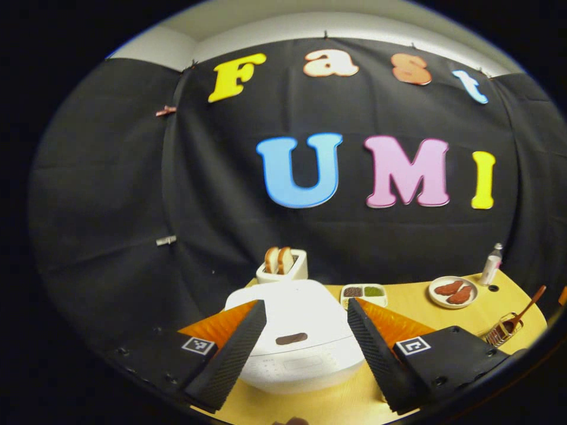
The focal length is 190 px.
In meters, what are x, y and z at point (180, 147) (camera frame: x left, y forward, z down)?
(0.506, 0.768, -0.355)

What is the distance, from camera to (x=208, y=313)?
83.0 centimetres

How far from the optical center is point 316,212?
690 mm

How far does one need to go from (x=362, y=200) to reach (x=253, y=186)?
427 mm

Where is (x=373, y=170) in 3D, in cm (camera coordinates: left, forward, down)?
(-32.0, 60.9, -17.6)

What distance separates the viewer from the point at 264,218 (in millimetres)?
750

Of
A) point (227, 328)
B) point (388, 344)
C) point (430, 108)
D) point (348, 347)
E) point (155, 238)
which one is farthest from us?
point (155, 238)

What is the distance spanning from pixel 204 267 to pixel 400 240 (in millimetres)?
864

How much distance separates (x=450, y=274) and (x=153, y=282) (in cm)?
131.6

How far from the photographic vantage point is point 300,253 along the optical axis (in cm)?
64.9

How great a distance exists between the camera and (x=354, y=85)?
1.829ft

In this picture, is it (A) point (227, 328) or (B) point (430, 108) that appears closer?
(A) point (227, 328)

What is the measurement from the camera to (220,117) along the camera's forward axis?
72.8 centimetres

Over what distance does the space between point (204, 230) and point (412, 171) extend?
35.60 inches

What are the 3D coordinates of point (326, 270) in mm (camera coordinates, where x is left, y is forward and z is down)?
(-172, 715, 264)

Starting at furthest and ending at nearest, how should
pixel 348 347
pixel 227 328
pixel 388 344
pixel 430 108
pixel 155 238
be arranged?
1. pixel 155 238
2. pixel 430 108
3. pixel 348 347
4. pixel 227 328
5. pixel 388 344

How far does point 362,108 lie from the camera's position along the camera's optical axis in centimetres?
57.3

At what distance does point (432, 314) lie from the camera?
35.3cm

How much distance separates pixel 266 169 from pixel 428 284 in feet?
2.688

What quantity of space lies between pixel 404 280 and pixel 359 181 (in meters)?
0.494

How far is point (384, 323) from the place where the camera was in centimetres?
8.8

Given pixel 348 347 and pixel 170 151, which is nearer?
pixel 348 347
